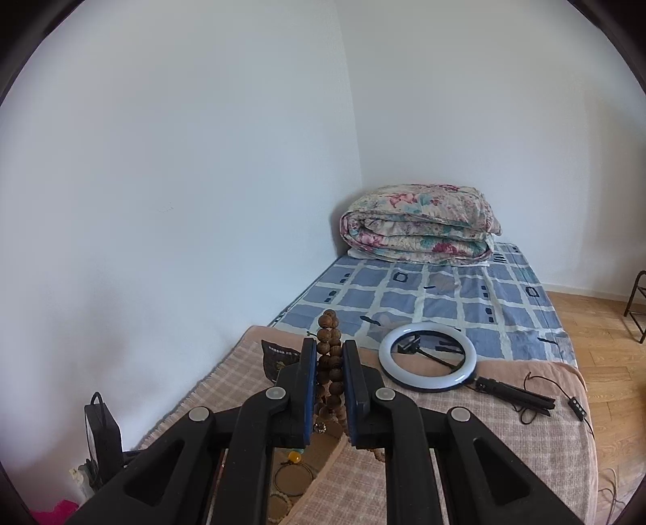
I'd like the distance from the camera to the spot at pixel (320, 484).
0.314 metres, roughly.
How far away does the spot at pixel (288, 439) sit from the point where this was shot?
About 0.064 metres from the camera.
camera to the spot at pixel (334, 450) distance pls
0.321 metres from the camera.
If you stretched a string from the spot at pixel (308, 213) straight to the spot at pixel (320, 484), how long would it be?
Close to 0.896 metres.
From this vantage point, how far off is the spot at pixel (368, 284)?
The depth is 0.969 metres.
